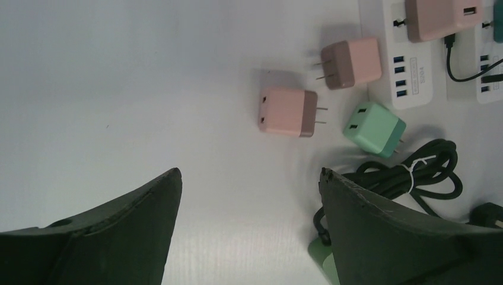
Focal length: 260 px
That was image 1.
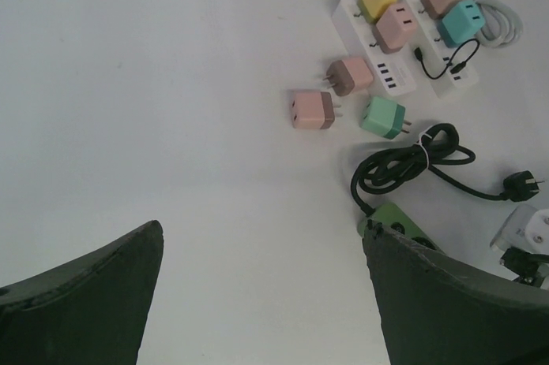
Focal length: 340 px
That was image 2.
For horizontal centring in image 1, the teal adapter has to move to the left.
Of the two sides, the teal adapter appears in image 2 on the right.
